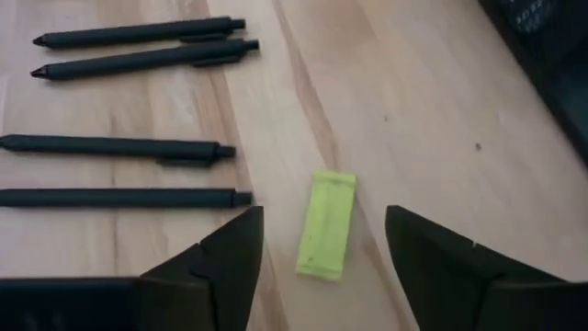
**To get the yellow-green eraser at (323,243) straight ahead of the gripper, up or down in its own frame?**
down

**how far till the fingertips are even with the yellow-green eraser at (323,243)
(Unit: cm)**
1.8 cm

